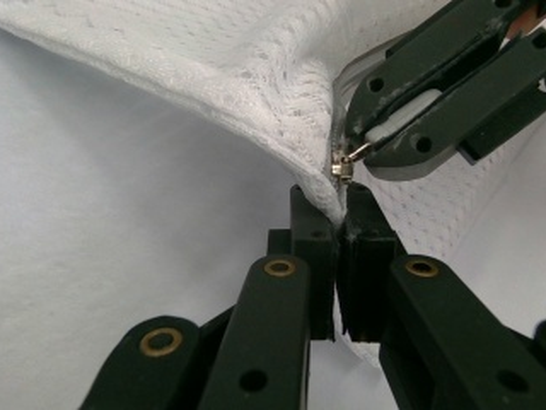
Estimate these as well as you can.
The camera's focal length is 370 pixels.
- Give me the range from the camera to the spot at [79, 140]. (Unit: centimetres) Number only.
= 11.3
- Range to the spot at [420, 163] in centimetres? Number only.
= 7.6
- From this vantage point, how far off is the spot at [191, 158] in centimetres? Number only.
= 12.4
- What is the direct line distance between the spot at [517, 159] and the spot at [79, 140] in centimetres? Number only.
= 20.7
- Estimate the real-world distance between the spot at [191, 158] and the spot at [243, 265]. (Unit: centimetres) Number only.
= 3.9
